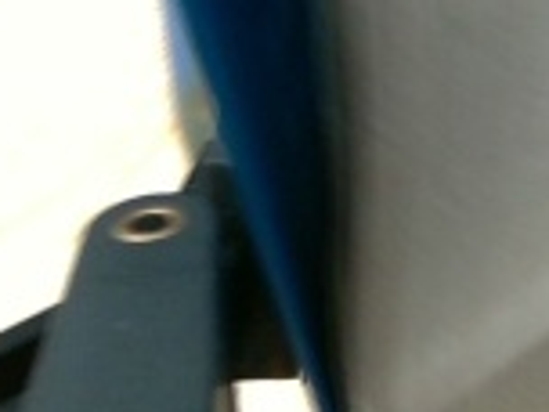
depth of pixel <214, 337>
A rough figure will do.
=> Somewhere near 6 cm.
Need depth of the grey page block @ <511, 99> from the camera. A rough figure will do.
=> The depth is 6 cm.
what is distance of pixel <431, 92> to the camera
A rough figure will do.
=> Its depth is about 6 cm.
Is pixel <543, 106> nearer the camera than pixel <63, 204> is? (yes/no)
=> Yes
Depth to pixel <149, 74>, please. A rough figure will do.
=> That's 26 cm.
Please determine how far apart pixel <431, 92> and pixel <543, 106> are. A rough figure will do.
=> Looks like 1 cm.
